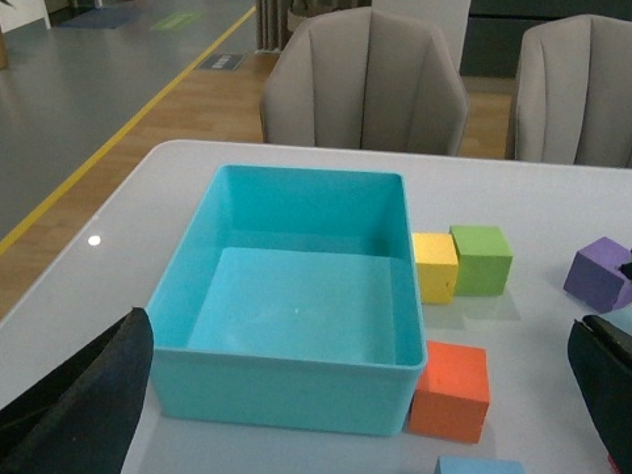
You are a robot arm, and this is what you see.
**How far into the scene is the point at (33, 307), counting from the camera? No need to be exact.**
I'd estimate 24 in.

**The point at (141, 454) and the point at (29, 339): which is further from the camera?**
The point at (29, 339) is the more distant one.

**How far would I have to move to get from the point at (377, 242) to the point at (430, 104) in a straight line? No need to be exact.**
It's about 21 in.

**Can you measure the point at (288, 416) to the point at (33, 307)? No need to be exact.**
I get 13 in.

